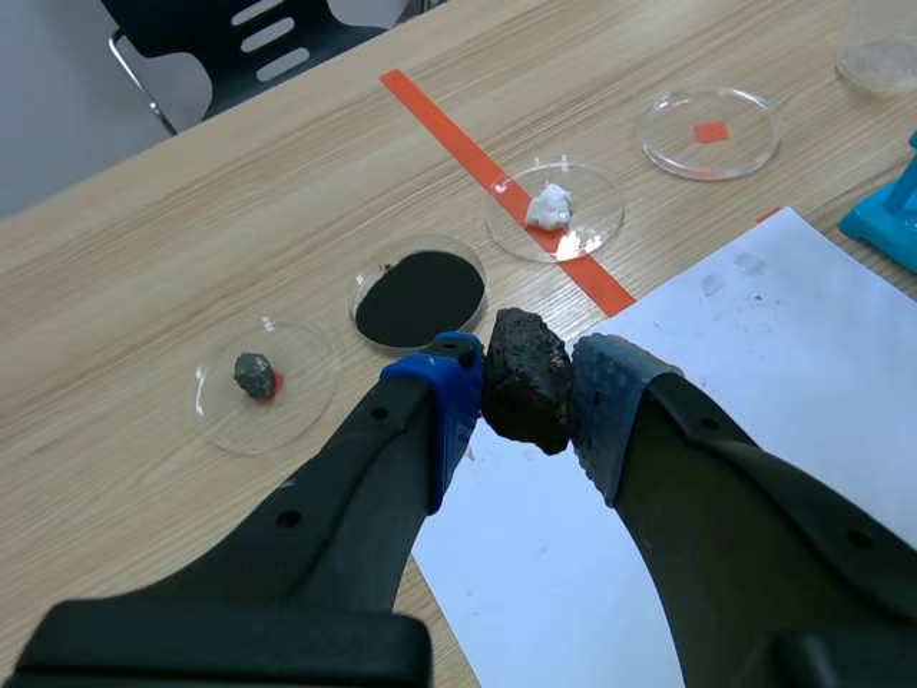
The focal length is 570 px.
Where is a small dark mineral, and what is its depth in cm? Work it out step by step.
Pixel: (526, 394)
Opposite edges: (483, 381), (572, 381)
Size in the image = 572 - 483 = 89 px
Physical size ~ 2.0 cm
Depth = focal length * physical size / size in the image = 570 * 2.0 / 89 = 12.8 cm
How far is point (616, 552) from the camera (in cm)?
25.3
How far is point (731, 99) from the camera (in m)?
0.398
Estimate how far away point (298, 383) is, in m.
0.325
